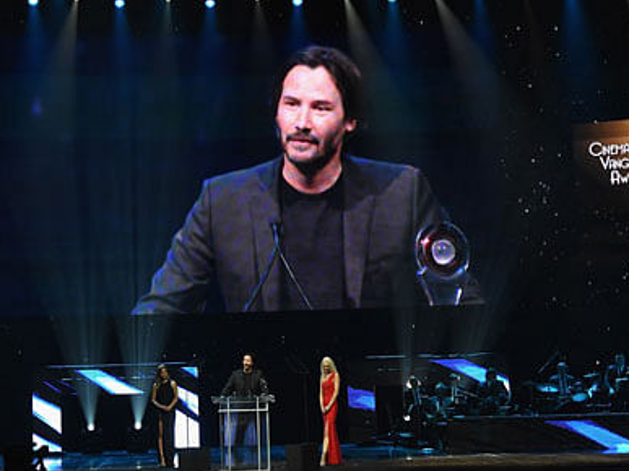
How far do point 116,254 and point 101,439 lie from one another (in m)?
2.85

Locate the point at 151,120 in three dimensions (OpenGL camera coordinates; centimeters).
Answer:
(-248, 175, -1642)

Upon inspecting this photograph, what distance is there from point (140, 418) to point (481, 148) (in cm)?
659

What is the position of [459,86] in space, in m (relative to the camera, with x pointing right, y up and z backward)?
(2.23, 2.30, -16.89)

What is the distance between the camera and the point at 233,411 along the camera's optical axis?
1161cm

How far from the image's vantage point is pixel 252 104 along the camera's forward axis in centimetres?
1648

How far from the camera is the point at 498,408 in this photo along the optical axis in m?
14.5

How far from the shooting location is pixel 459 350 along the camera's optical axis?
54.9 ft

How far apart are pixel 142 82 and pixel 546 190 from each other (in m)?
6.43

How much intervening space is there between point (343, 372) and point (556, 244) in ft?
12.4

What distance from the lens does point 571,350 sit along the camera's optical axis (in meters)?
16.8

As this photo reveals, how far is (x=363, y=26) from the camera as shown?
55.7 ft

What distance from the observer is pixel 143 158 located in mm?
16275

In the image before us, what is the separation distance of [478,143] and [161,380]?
6217mm

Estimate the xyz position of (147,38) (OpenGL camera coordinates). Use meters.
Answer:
(-2.62, 3.09, -16.81)

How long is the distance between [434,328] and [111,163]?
5519mm

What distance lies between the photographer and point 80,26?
16.7 meters

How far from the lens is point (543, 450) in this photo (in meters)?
13.3
